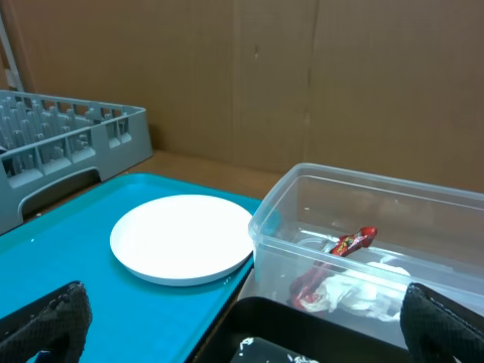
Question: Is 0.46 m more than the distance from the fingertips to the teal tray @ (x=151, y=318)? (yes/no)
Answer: yes

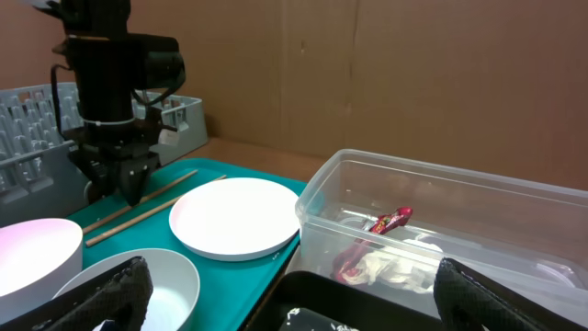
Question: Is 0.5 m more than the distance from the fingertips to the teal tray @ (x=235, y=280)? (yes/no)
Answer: yes

